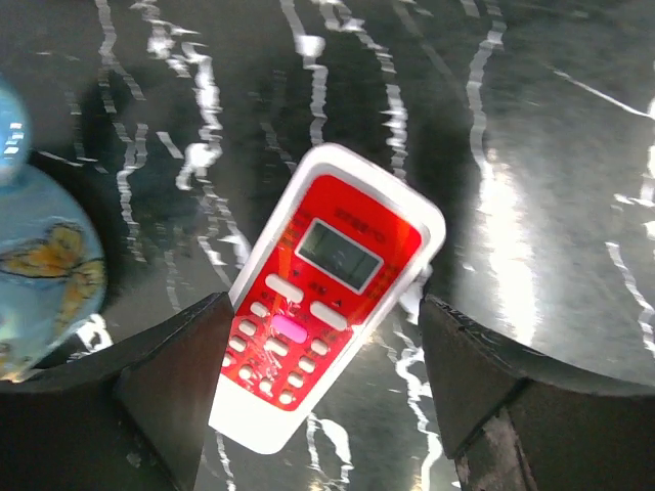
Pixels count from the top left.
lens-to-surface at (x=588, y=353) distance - 0.152 m
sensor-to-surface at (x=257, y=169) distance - 0.148 m
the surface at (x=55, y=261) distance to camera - 0.141 m
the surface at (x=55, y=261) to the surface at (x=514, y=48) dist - 0.169 m
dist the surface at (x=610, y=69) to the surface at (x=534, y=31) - 0.026 m
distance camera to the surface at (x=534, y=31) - 0.118 m
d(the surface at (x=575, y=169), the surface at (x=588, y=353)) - 0.072 m
